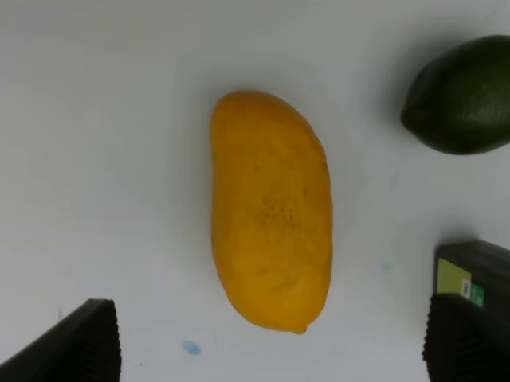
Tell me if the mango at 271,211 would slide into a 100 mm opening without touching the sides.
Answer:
yes
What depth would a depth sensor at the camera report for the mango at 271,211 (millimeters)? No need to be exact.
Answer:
223 mm
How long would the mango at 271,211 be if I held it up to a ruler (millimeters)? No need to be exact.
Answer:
115 mm
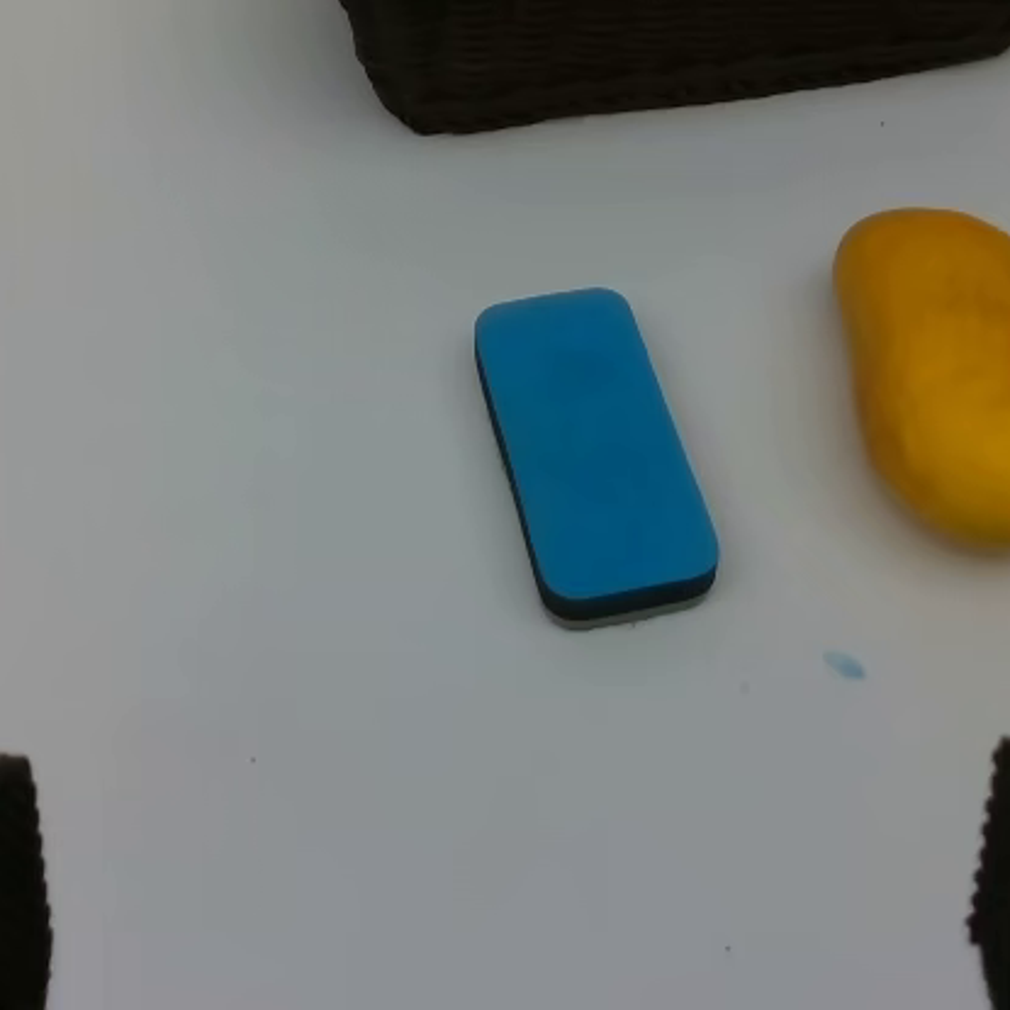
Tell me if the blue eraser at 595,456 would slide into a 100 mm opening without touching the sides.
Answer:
yes
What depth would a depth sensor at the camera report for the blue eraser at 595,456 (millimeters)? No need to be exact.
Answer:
416 mm
